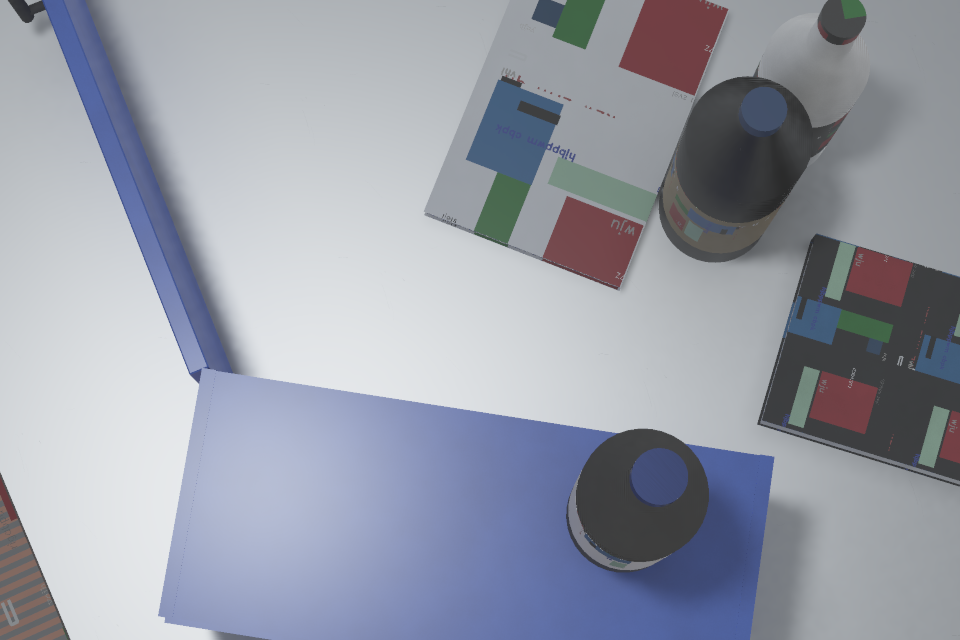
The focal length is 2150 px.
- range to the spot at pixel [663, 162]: 1.70 m
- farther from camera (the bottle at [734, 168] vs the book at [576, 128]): the book
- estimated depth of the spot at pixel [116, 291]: 1.70 m
